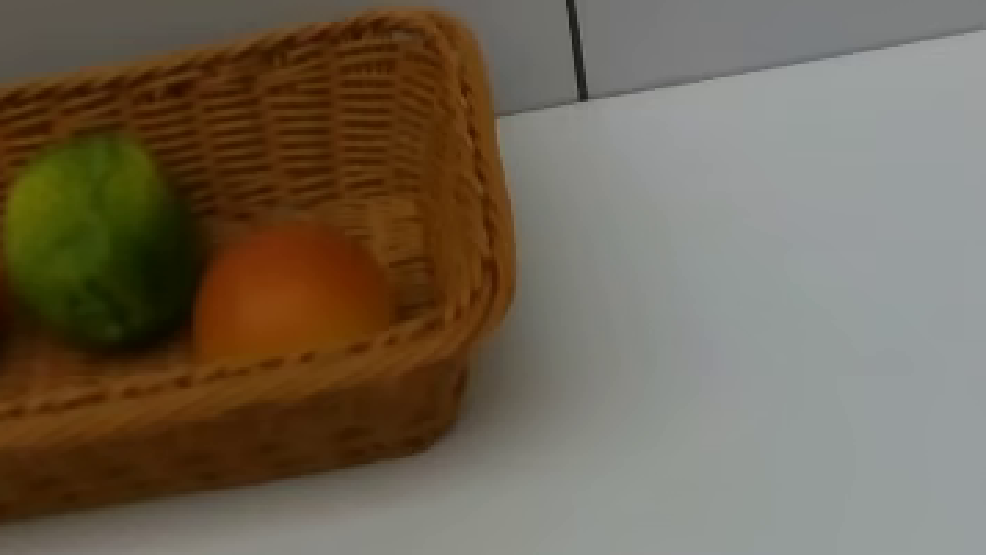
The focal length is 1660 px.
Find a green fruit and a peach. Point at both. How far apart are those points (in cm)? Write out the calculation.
Green fruit: pixel (95, 241), depth ≈ 55.2 cm
Peach: pixel (288, 296), depth ≈ 52.9 cm
Offset across the image ≈ 7.0 cm
Depth offset = 55.2 − 52.9 = 2.3 cm
Straight-line distance = √(offset across the image² + depth offset²) = √(7.0² + 2.3²) = 7.4 cm
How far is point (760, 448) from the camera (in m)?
0.53
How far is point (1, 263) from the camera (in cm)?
63.2
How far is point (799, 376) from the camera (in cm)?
55.1
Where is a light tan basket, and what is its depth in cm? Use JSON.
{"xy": [443, 208], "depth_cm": 59.3}
